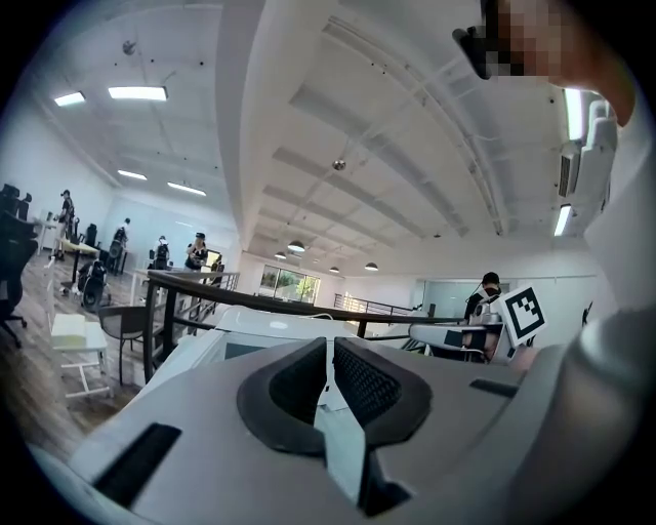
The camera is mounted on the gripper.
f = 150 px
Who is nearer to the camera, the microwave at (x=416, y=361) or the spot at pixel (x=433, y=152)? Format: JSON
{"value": null}
